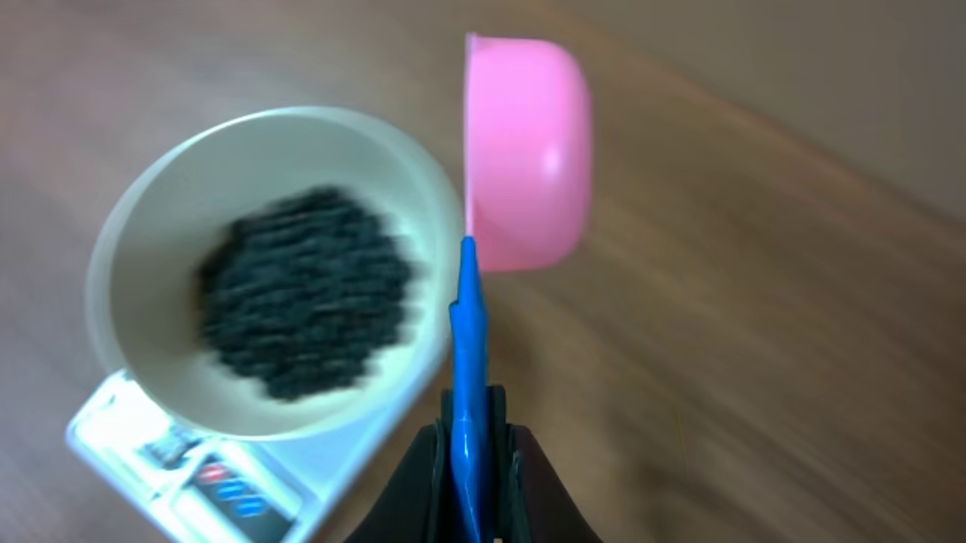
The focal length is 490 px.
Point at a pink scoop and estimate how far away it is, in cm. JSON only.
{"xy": [529, 95], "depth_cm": 13.6}
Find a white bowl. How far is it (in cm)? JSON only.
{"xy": [279, 151], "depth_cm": 27.6}
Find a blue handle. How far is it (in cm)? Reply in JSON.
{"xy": [468, 309], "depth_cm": 9.6}
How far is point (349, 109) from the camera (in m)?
0.39
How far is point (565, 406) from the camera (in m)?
0.31
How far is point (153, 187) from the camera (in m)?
0.25
